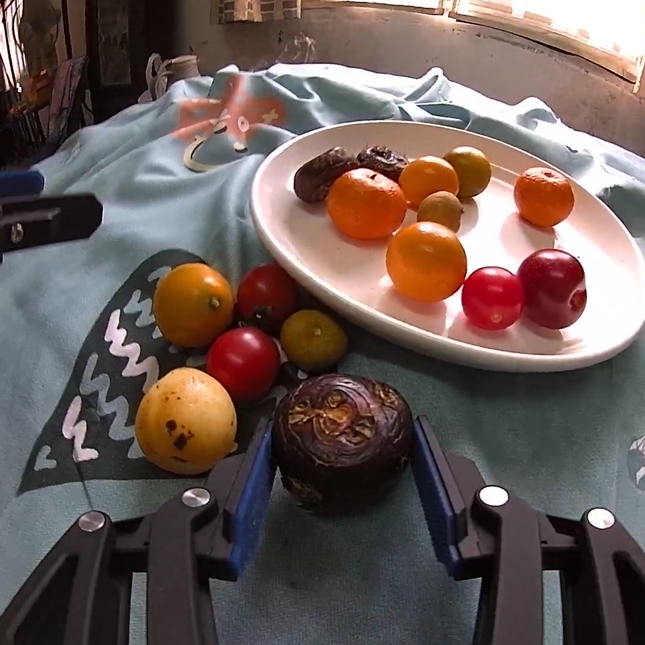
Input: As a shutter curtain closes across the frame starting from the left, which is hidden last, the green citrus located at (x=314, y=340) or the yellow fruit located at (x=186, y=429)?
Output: the green citrus
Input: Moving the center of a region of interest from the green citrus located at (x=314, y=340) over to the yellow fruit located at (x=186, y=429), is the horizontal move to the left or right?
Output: left
